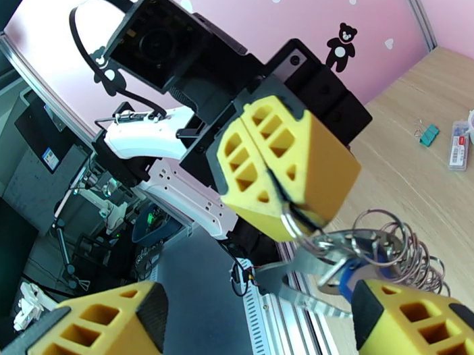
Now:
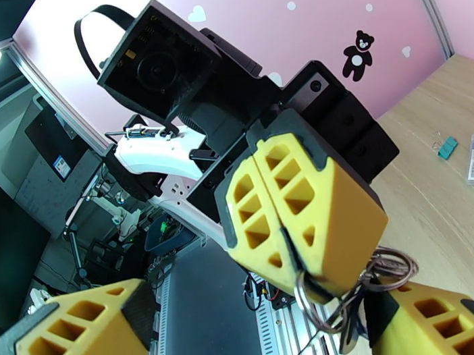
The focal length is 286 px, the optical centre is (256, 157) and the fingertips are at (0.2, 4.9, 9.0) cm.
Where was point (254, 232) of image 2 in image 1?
[242, 179]
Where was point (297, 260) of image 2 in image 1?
[282, 194]
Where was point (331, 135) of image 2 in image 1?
[309, 104]
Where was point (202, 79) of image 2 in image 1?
[196, 53]
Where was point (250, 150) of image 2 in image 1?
[237, 114]
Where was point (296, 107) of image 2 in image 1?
[277, 77]
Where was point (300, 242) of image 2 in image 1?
[284, 179]
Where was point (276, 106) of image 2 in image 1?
[260, 77]
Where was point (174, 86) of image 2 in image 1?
[169, 61]
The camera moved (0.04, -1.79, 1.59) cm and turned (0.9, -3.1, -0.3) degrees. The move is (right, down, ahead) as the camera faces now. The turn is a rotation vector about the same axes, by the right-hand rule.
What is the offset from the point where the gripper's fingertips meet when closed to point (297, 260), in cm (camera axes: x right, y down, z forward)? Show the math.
Same point in image 1: (282, 194)
Lens distortion: too large to triangulate
Depth ~ 7.6 cm
Right of the camera ~ 1.2 cm
Down from the camera ~ 2.9 cm
From the fingertips = (right, down, depth) - fingertips = (1.2, 2.9, 7.6) - (0.2, 4.9, 9.0) = (1.0, -2.0, -1.4) cm
Between the fingers? no
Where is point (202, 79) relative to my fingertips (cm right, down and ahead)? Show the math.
Same point in image 1: (196, 53)
Lens distortion: too large to triangulate
Depth ~ 11.7 cm
Right of the camera = (x - centre x) * depth / focal length = (202 - 256) * 11.7 / 286 = -2.2 cm
Down from the camera = (y - centre y) * depth / focal length = (79 - 157) * 11.7 / 286 = -3.2 cm
From the fingertips = (right, down, depth) - fingertips = (-2.2, -3.2, 11.7) - (0.2, 4.9, 9.0) = (-2.4, -8.1, 2.7) cm
Between the fingers? no
